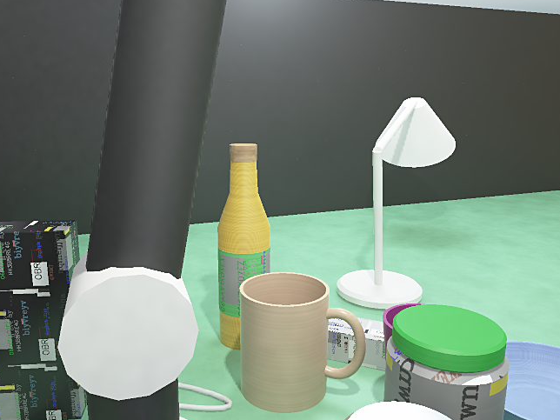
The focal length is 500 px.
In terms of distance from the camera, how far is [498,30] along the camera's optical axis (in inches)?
51.94

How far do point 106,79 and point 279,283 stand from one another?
661mm

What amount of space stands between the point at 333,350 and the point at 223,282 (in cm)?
14.1

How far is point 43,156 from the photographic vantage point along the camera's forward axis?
962mm

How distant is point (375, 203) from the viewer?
66.1 centimetres

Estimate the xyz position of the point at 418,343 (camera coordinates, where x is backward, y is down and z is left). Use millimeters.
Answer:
(-321, 84, -88)

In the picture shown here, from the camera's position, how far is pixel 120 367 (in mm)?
294

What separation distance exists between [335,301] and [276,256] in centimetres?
21.0

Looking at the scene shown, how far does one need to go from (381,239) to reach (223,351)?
26.4cm

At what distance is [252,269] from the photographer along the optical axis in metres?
0.551

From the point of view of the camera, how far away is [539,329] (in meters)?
0.634

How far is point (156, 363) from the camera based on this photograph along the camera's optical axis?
11.84 inches

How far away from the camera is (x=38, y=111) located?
0.942 meters

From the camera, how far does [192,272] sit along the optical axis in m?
0.813

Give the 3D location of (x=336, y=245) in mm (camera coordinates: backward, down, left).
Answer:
(-965, 69, -108)

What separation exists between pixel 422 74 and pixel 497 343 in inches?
41.44

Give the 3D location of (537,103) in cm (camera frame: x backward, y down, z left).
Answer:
(-142.7, -30.0, -72.8)
